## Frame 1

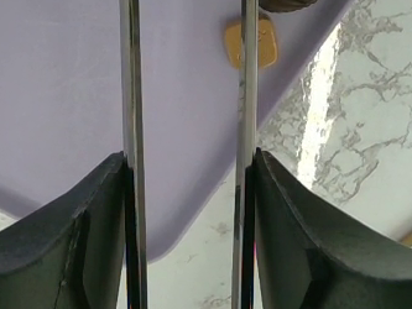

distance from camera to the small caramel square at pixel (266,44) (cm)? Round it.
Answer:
24
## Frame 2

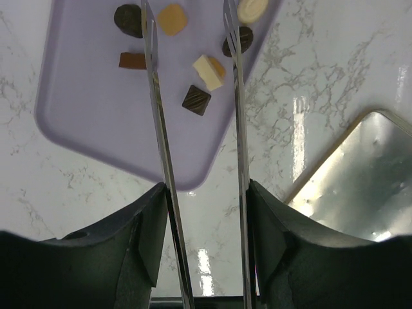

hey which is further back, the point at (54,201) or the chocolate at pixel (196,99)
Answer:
point at (54,201)
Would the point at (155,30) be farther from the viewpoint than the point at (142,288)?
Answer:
Yes.
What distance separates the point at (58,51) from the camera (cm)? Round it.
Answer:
28
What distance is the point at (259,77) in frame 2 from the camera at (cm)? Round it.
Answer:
28
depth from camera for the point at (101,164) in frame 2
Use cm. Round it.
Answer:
33
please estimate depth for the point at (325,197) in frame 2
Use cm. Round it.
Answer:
32
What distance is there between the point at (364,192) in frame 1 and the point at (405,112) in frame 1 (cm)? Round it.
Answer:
5
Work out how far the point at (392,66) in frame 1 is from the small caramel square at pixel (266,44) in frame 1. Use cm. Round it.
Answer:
7
